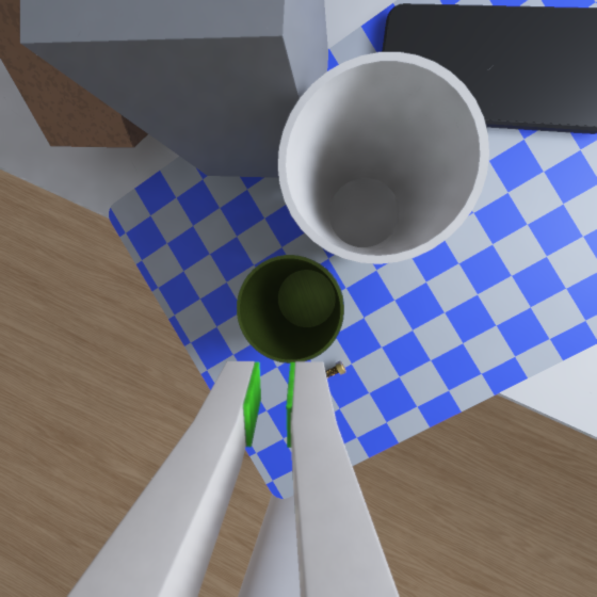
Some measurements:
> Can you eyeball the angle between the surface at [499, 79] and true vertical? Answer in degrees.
~90 degrees
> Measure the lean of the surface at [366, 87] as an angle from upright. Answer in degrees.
~6 degrees
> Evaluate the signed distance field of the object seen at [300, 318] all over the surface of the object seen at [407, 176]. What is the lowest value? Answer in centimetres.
~1.0 centimetres
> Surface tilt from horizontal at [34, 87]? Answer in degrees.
~43 degrees
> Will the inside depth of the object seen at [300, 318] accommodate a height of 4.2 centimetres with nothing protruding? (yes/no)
Yes
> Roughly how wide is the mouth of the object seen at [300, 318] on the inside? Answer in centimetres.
~5.1 centimetres
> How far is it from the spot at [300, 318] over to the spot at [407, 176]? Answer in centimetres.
~11.6 centimetres
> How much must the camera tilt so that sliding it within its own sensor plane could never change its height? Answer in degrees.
~9 degrees
